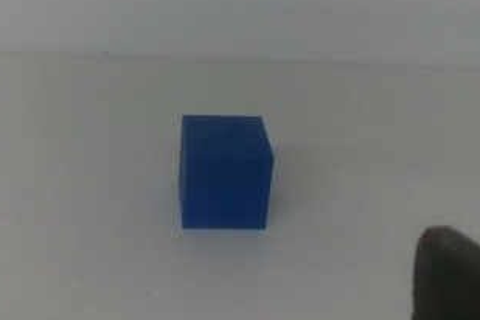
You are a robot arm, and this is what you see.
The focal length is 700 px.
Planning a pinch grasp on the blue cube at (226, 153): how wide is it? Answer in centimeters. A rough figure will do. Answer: 5
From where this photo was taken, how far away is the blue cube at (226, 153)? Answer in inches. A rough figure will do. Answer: 15
